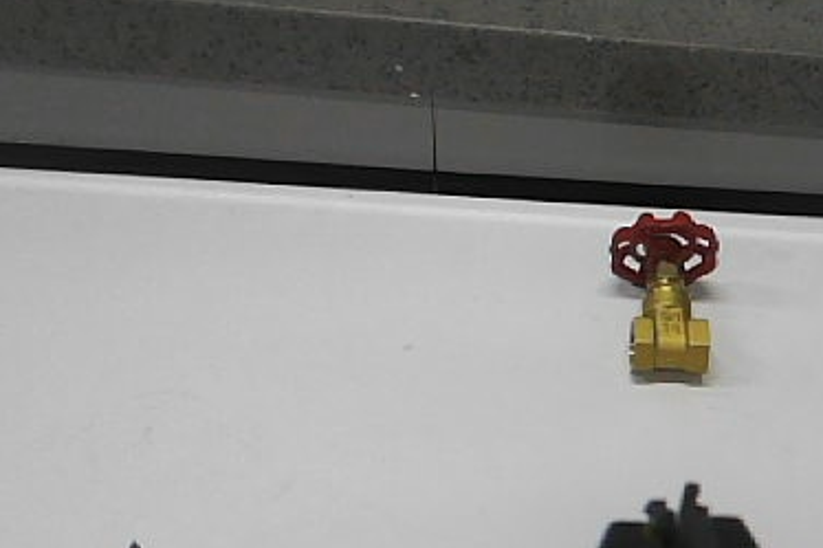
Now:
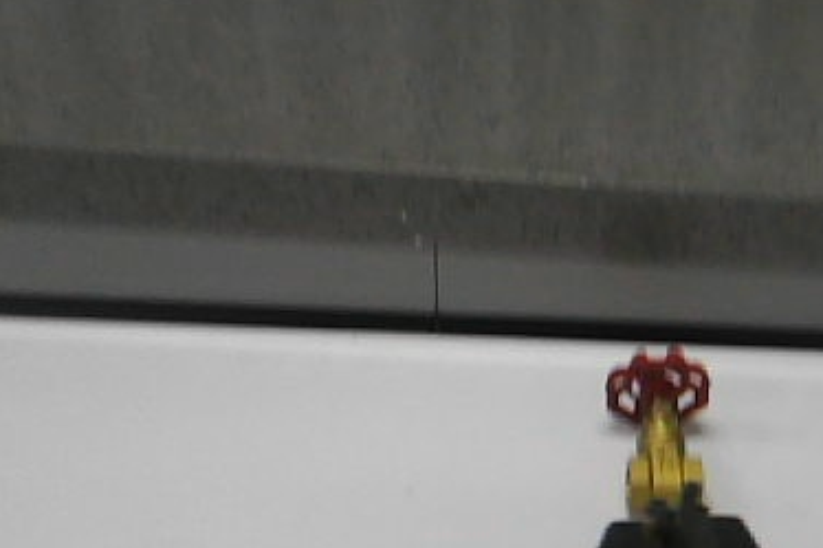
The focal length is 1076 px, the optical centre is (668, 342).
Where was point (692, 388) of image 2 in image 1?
[699, 253]
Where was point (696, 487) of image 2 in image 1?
[702, 349]
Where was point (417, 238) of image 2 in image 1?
[412, 92]
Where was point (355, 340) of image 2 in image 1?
[353, 199]
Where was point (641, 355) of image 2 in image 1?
[646, 217]
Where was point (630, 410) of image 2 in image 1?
[635, 271]
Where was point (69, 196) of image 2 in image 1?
[52, 41]
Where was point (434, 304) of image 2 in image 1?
[432, 160]
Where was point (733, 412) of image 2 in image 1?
[742, 275]
